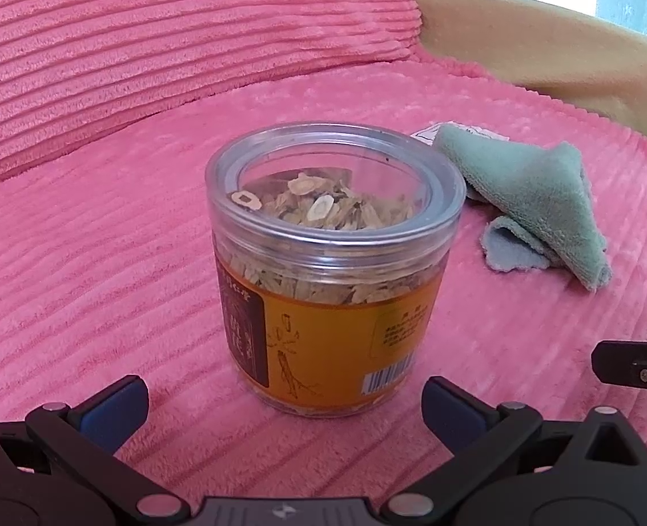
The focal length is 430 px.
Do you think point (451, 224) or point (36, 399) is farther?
point (36, 399)

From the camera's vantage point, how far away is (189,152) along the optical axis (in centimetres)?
35.5

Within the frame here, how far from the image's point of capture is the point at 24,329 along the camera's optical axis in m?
0.195

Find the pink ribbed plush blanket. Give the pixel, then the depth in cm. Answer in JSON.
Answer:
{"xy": [29, 279], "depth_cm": 22.6}

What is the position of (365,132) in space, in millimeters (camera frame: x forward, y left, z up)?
(176, -18, 54)

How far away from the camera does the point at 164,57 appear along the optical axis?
0.393 m

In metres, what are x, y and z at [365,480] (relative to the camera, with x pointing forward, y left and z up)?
(0.146, -0.017, -0.079)

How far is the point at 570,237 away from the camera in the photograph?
0.723ft

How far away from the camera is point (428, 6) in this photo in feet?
2.112

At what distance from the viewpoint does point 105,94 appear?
0.369m

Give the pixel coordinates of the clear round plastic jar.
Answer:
(332,274)

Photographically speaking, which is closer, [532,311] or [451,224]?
[451,224]

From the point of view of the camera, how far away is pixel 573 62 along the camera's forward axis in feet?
1.709

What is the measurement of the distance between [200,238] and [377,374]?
15.0 cm

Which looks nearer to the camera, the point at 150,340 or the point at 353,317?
the point at 353,317

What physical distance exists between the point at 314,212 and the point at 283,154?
0.029 meters

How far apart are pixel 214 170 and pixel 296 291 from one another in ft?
0.164

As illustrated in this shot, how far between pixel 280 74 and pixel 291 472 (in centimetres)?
48.3

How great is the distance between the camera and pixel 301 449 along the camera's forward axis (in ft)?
0.513
